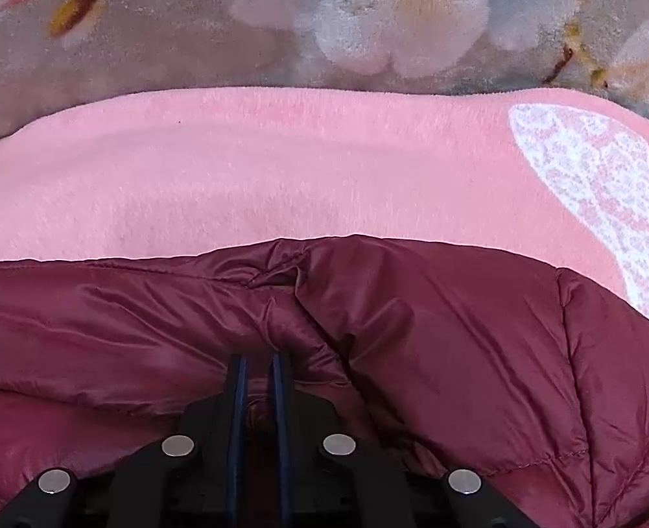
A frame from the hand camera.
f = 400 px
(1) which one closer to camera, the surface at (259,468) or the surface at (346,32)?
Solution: The surface at (259,468)
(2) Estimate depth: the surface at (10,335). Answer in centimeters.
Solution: ~10.9 cm
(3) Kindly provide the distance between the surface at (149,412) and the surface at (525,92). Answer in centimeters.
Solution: ~26.2 cm
